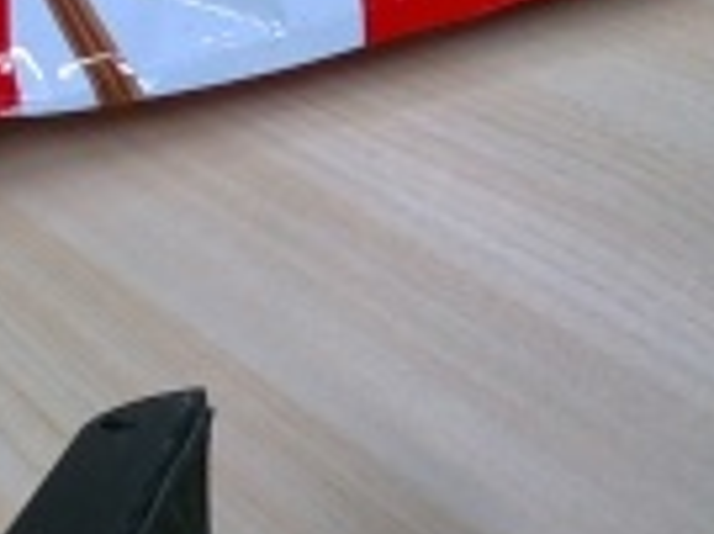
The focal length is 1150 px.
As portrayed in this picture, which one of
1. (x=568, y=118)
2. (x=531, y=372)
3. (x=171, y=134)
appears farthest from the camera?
(x=171, y=134)

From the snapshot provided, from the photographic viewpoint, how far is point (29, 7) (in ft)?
0.64

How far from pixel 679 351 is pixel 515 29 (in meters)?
0.06

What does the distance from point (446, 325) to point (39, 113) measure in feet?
0.25

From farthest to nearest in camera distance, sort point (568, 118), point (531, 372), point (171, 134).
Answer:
point (171, 134), point (568, 118), point (531, 372)

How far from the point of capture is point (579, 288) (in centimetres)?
15.0

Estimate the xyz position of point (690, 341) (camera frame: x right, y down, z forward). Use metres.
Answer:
(0.041, 0.009, 0.141)

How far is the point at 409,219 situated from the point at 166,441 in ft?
0.27

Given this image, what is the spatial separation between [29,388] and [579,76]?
0.09 meters

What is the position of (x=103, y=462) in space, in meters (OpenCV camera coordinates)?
(-0.019, 0.015, 0.087)

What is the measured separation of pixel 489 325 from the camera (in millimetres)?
152

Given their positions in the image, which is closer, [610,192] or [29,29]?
[610,192]

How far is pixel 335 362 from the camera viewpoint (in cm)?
15.6

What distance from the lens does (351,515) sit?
0.14 meters

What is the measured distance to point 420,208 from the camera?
0.17 m

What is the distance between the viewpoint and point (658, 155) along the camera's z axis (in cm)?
15.8

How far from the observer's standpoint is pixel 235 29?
18.6 centimetres

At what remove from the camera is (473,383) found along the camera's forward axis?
0.15m

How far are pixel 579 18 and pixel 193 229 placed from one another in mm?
66

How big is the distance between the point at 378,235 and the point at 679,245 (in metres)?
0.04

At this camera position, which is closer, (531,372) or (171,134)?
(531,372)

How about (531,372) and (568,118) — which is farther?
(568,118)

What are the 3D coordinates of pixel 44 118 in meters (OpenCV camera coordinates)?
(-0.054, -0.025, 0.203)
